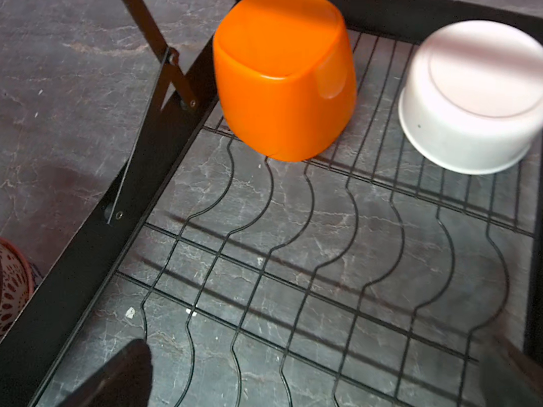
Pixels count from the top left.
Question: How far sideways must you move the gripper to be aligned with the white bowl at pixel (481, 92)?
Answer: 114 mm to the right

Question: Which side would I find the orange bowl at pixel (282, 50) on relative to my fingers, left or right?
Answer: left

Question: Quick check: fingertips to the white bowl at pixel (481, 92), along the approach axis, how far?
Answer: approximately 168 mm

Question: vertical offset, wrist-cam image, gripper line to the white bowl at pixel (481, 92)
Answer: 27 mm up

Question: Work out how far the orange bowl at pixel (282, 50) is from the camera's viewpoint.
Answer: approximately 228 mm

